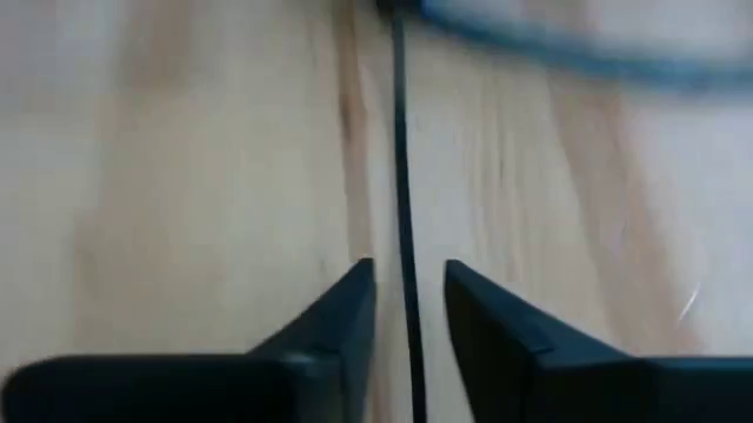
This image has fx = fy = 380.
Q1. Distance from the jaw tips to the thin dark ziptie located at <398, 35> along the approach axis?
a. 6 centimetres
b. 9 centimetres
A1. b. 9 centimetres

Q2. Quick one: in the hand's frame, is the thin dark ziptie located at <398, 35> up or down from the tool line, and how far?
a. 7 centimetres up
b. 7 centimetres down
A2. a. 7 centimetres up

